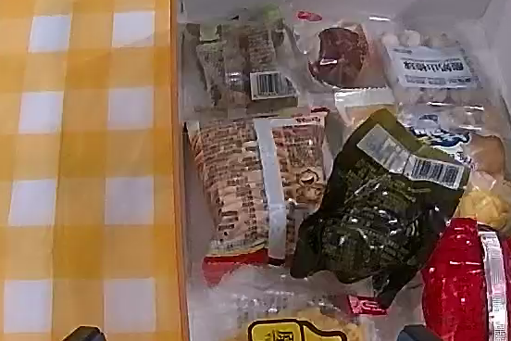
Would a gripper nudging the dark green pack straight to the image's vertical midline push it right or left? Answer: Left.
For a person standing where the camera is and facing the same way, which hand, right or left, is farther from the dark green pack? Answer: Left.
